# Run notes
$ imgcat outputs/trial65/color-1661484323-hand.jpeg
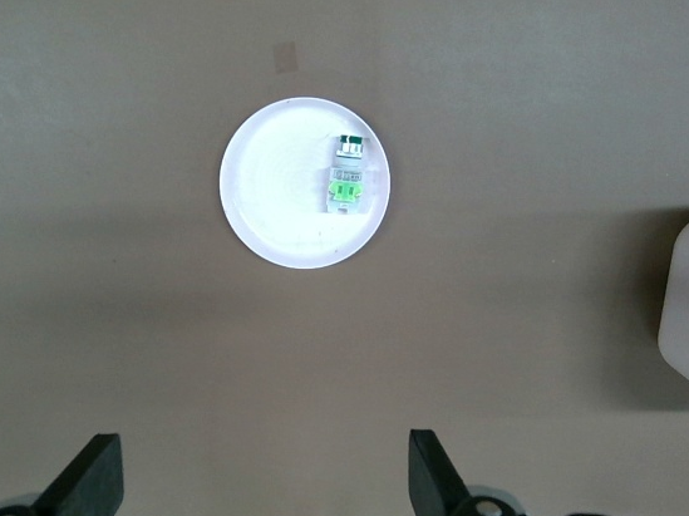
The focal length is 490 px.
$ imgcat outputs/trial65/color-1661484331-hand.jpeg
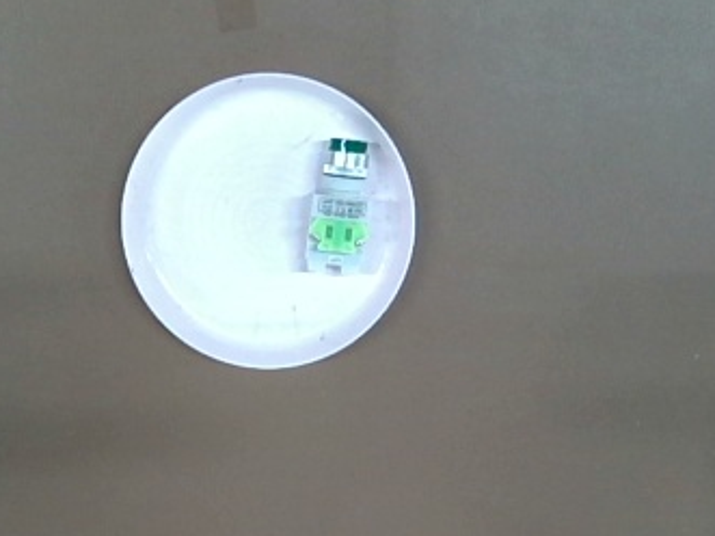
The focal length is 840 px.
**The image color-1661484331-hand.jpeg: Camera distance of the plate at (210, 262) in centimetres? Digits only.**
54.7

